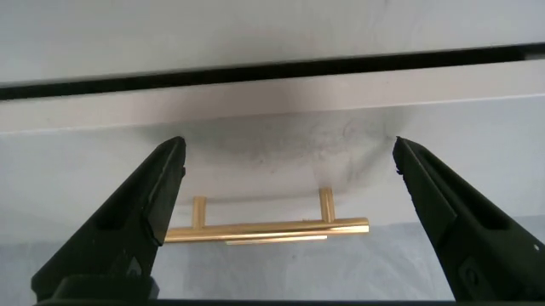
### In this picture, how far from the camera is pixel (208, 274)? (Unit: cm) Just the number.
63.6

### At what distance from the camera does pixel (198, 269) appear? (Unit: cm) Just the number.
64.3

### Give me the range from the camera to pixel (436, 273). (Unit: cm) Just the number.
59.1

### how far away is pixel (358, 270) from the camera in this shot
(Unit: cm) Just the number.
60.8

